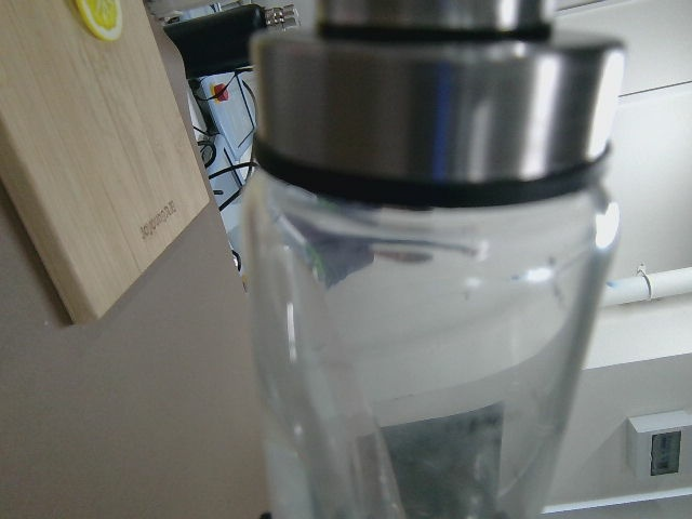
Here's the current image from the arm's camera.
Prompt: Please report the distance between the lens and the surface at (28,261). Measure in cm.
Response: 27.6

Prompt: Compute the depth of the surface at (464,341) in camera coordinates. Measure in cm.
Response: 31.8

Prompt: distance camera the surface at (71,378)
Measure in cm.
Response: 29.3

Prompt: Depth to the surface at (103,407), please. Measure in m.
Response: 0.316

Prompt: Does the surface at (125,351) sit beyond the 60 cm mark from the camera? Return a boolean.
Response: false

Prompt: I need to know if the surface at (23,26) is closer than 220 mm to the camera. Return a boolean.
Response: false

